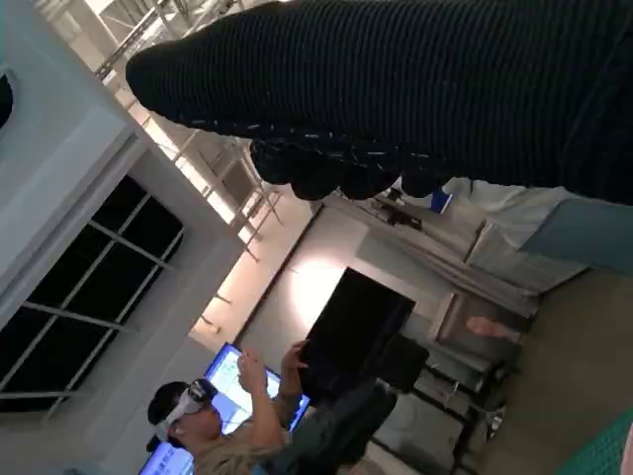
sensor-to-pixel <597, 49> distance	0.052 m
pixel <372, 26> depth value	0.064 m
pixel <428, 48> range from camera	0.061 m
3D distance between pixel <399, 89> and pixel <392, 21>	0.011 m
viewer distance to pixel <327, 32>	0.066 m
